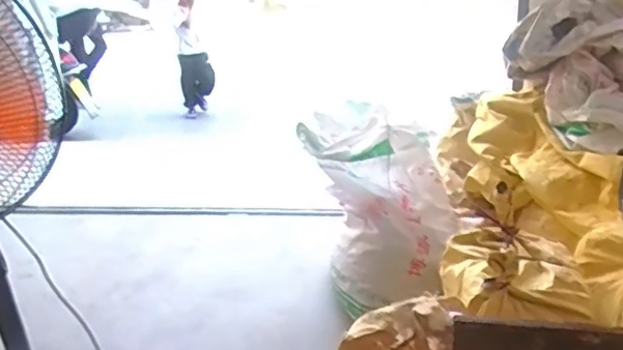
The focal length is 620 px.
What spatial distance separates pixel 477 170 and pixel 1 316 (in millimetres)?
1247

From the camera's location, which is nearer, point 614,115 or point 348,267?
point 614,115

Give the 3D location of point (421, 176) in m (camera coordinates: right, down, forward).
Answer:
(0.305, 0.004, 1.698)

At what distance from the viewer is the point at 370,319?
812mm

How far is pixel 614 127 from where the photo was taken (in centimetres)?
137.0

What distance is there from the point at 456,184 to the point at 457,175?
34 mm

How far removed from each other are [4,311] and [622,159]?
1.30 m

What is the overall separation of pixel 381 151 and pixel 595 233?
648mm

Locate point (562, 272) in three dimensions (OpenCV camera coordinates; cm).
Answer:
(43.8, 17.1, 106.3)

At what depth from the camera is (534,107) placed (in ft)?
5.26

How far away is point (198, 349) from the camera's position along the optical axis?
1.93 m

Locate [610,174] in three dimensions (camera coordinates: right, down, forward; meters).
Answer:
(0.654, -0.001, 1.324)

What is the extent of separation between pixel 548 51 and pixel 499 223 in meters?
0.64

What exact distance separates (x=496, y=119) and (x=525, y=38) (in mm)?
346

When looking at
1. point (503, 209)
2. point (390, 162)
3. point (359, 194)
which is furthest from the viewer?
point (359, 194)

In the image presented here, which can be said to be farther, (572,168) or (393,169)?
(393,169)

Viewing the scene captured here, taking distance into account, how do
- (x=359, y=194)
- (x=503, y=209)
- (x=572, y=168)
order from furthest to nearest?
(x=359, y=194) > (x=572, y=168) > (x=503, y=209)

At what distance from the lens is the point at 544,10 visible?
1553mm

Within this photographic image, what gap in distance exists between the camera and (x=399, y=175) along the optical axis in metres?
1.72

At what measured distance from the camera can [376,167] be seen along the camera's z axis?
1.80 meters

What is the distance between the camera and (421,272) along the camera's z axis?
70.87 inches

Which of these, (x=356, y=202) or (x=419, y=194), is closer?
(x=419, y=194)

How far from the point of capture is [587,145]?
1.37 meters
